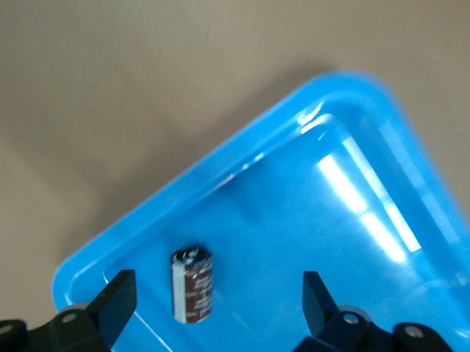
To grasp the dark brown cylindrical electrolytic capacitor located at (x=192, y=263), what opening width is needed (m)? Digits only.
0.028
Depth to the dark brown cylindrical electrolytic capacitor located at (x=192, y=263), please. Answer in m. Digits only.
0.202
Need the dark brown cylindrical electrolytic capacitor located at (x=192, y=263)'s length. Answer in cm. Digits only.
5.7
